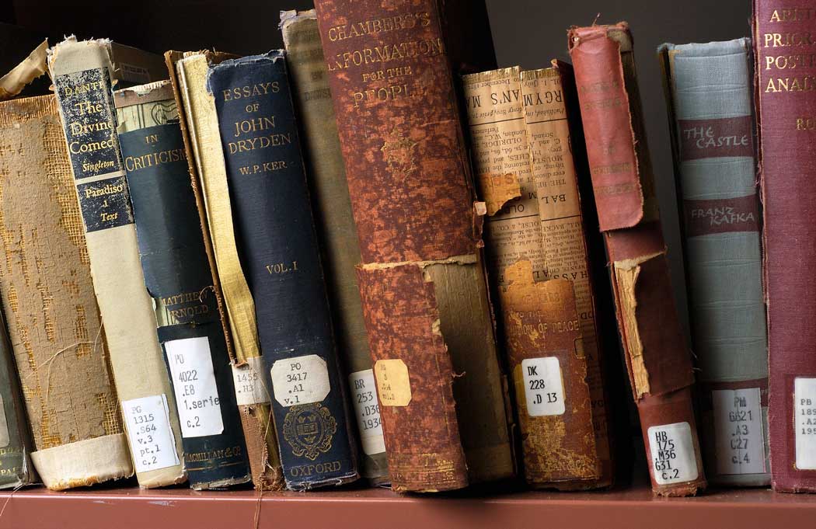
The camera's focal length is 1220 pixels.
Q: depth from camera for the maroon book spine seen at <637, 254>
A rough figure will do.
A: 535 millimetres.
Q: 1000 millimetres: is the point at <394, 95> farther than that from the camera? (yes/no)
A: No.
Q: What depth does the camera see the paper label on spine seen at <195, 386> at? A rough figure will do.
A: 615 millimetres.
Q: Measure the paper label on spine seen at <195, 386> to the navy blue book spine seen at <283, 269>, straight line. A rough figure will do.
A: 82 millimetres.
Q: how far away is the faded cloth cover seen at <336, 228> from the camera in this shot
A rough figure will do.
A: 593 millimetres.
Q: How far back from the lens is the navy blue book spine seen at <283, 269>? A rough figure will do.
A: 584 millimetres.
